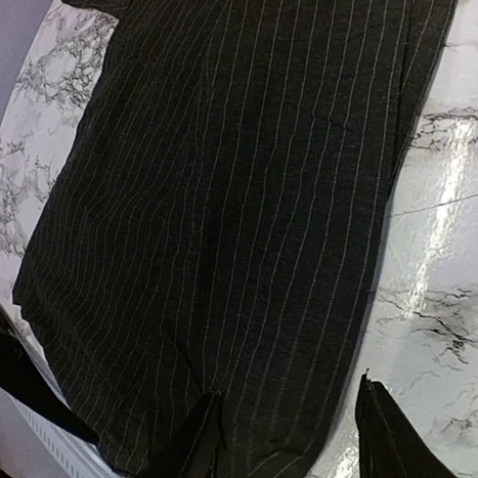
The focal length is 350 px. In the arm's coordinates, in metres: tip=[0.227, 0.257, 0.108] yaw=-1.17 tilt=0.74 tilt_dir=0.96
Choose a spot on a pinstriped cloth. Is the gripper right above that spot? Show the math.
Pinstriped cloth: pixel (200, 260)
Where the gripper would land: (361, 349)
Offset right in the image ≈ -0.102 m
Offset up in the image ≈ 0.053 m
Image right, in the arm's axes = (cos(yaw), sin(yaw)) = (cos(-1.17), sin(-1.17)) = (0.390, -0.921)
Image up, in the arm's axes = (-sin(yaw), cos(yaw)) = (0.921, 0.390)
Move = offset right · image right + offset up · image up = -0.102 · (0.390, -0.921) + 0.053 · (0.921, 0.390) = (0.009, 0.115) m
Target = tip + move = (0.227, 0.257) + (0.009, 0.115) = (0.236, 0.372) m
Length of the move = √(0.009² + 0.115²) = 0.115 m
Lined up (within 0.02 m)? 0.115 ≥ 0.02, so no
